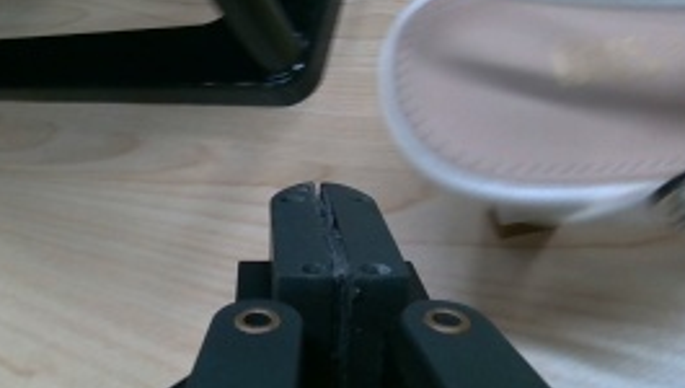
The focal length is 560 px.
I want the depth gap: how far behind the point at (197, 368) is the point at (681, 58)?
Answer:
Approximately 8.4 cm.
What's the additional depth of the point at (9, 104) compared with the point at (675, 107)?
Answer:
Approximately 11.5 cm.
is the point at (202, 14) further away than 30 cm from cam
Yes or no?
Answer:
No.
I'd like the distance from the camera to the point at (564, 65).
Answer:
Approximately 15.8 cm.
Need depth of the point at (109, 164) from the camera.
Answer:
Approximately 21.7 cm.
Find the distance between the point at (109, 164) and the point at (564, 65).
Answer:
Approximately 16.4 cm.
